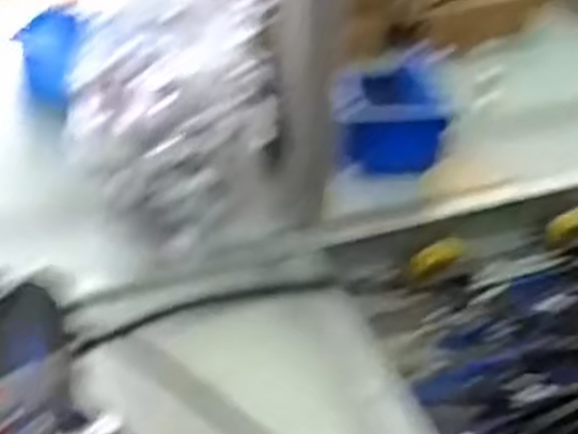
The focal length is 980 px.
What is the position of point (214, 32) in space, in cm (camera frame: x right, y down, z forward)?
(-6.0, -14.8, 78.3)

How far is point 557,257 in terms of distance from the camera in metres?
0.88

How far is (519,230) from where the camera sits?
0.90 m

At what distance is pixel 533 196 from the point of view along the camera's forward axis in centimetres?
92.5

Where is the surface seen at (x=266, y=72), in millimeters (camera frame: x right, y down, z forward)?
(-19, -121, 819)

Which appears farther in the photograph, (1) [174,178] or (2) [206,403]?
(1) [174,178]

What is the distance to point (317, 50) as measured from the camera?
2.482 ft

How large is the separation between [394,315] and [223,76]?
25.2cm

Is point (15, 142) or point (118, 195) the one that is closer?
point (118, 195)

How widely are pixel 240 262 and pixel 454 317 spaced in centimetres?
19.4

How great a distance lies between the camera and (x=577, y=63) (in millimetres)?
1149

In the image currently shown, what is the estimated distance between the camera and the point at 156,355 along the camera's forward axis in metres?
0.71

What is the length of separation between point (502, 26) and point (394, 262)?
408mm

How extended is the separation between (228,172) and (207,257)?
81 mm

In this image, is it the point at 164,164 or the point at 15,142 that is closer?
the point at 164,164

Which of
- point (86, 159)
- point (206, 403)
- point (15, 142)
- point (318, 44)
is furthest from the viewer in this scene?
point (15, 142)

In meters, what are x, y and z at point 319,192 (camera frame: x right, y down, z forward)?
(0.026, -0.021, 0.832)

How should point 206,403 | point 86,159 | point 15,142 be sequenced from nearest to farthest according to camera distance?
point 206,403, point 86,159, point 15,142

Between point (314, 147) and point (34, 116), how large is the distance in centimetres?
35.3

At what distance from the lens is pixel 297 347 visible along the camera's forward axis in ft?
2.46

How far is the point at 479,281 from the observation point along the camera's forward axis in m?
0.86

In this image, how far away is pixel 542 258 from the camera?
878mm

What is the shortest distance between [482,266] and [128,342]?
32.8cm
